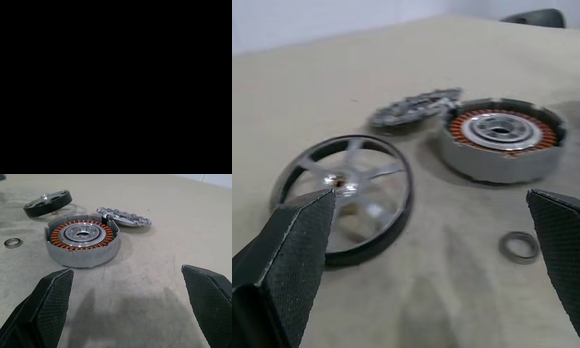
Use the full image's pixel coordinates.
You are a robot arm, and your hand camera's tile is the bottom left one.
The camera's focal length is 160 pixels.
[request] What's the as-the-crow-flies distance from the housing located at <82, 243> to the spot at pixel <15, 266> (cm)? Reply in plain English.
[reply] roughly 7.7 cm
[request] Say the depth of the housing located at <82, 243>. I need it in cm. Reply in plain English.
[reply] 17.9 cm or so.
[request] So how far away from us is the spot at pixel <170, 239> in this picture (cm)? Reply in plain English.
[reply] Looks like 23.2 cm.
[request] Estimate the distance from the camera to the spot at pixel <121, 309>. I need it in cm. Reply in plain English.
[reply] I'd say 14.0 cm.
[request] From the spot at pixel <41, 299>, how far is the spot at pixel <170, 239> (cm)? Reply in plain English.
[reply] Just about 20.6 cm.
